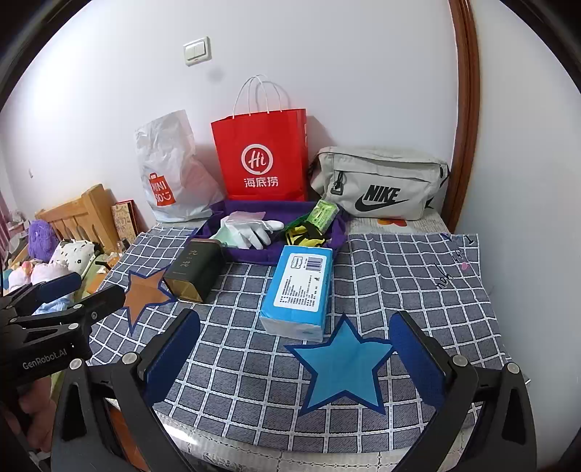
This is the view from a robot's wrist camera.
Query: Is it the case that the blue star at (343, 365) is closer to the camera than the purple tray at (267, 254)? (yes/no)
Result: yes
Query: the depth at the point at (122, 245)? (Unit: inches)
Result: 29.6
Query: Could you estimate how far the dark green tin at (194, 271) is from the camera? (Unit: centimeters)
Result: 37.1
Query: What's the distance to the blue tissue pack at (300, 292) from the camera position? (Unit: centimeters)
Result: 32.6
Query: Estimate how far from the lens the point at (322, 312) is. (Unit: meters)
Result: 0.303
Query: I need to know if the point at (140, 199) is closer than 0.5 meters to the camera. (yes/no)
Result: no
